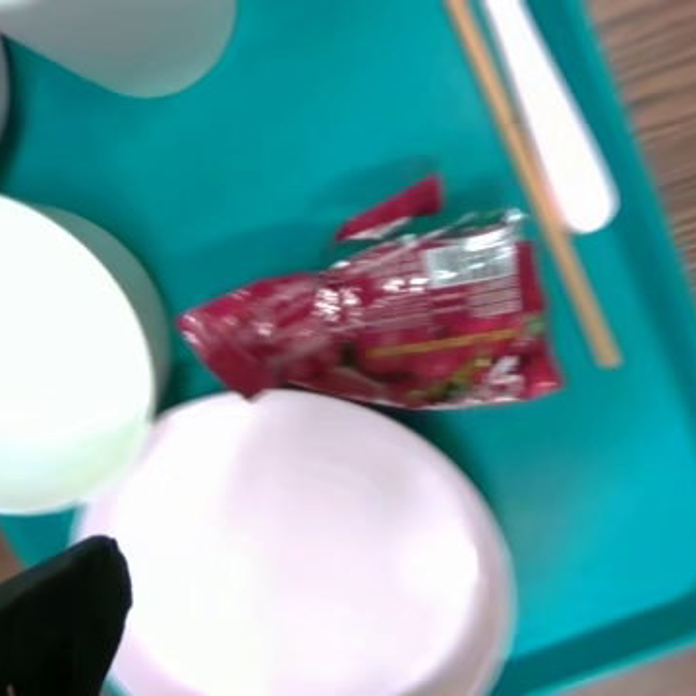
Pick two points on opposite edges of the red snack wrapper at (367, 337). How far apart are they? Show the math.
True span ≈ 12.6 cm
Edge pixels: (215, 372), (541, 298)
Span in pixels = √((541 − 215)² + (372 − 298)²) = 334 px
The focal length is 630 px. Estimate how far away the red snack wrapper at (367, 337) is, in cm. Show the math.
Distance from the camera = focal length × true span ÷ span in pixels = 630 × 12.6 ÷ 334 = 23.8 cm
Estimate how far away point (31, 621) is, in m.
0.073
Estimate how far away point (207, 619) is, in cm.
29.2
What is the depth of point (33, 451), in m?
0.255
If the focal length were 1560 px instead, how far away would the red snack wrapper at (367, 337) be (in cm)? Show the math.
Distance from the camera = focal length × true span ÷ span in pixels = 1560 × 12.6 ÷ 334 = 58.9 cm
